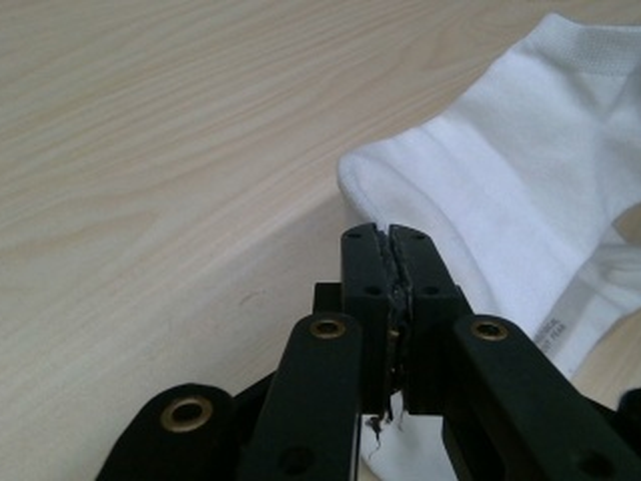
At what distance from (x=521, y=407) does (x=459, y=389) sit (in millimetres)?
17

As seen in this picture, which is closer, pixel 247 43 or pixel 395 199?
pixel 395 199

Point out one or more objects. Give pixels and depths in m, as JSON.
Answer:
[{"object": "top sock", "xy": [531, 169], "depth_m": 0.164}]

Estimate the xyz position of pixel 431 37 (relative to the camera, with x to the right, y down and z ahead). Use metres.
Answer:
(0.082, -0.149, 0.313)

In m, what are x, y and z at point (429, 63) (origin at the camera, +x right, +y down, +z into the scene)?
(0.075, -0.122, 0.295)

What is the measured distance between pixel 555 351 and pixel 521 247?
2.64 inches

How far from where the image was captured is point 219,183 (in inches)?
8.48

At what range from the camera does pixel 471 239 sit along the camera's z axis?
143 millimetres

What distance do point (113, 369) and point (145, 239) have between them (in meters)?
0.057

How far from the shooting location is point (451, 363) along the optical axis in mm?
71

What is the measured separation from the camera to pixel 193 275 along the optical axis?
0.188 metres

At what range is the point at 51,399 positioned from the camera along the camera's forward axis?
0.511ft

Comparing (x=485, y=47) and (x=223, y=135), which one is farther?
(x=485, y=47)

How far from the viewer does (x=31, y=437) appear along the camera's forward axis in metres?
0.149

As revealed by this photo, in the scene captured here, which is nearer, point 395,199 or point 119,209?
point 395,199

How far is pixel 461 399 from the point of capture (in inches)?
2.77

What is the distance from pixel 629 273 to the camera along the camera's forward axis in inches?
8.21

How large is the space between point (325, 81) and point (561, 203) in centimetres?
16.3
